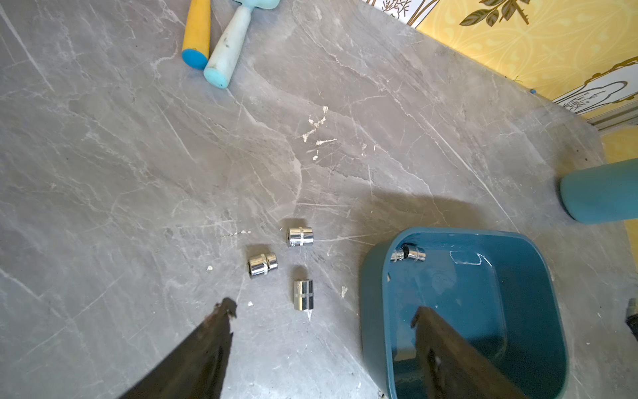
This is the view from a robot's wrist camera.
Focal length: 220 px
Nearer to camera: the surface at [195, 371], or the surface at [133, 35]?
The surface at [195, 371], I think.

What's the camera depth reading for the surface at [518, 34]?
Somewhere near 425 millimeters.

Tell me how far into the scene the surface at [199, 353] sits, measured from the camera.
Roughly 71 millimeters.

